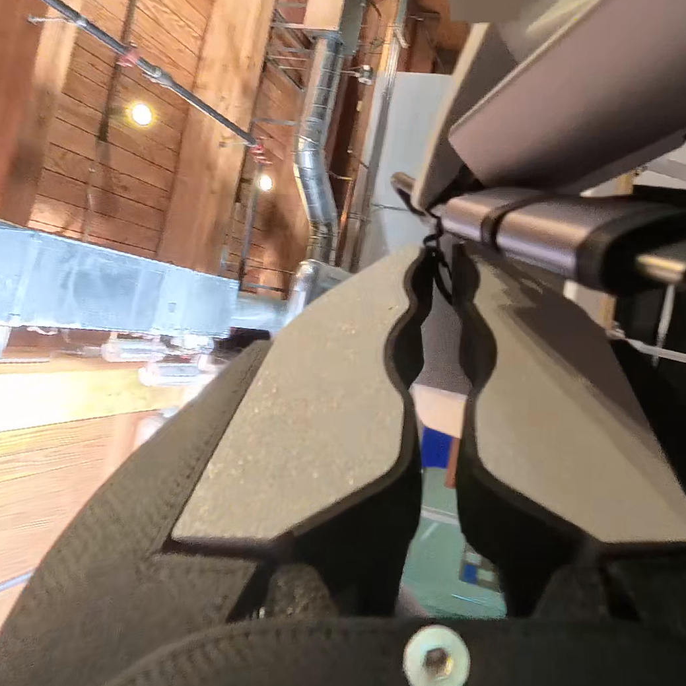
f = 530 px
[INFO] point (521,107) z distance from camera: 79 mm
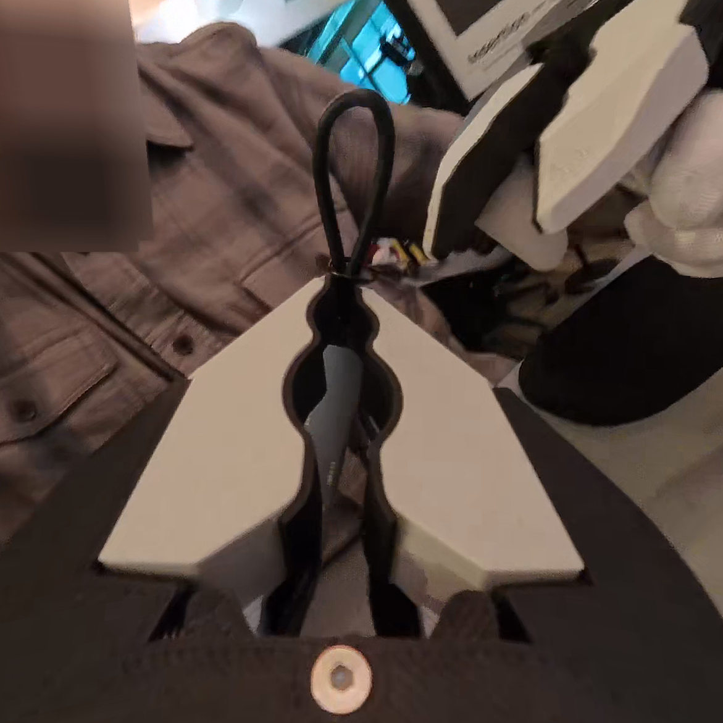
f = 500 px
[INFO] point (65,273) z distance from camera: 285 mm
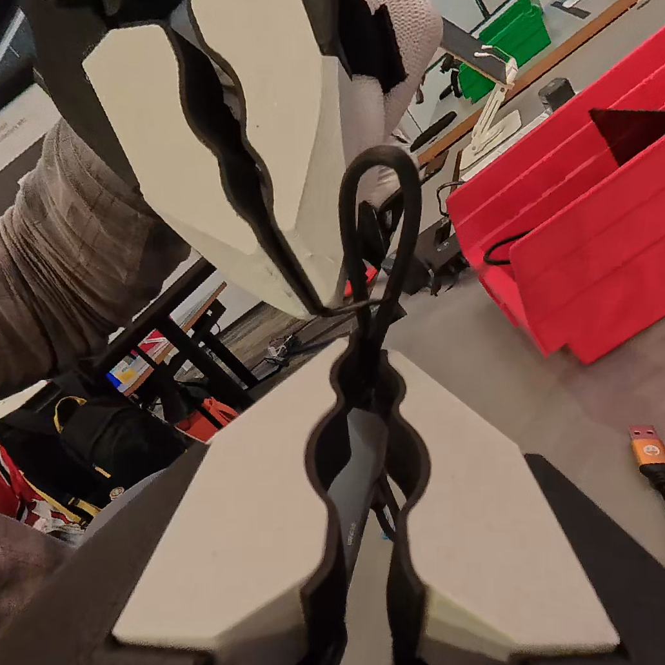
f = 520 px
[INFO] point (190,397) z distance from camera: 2786 mm
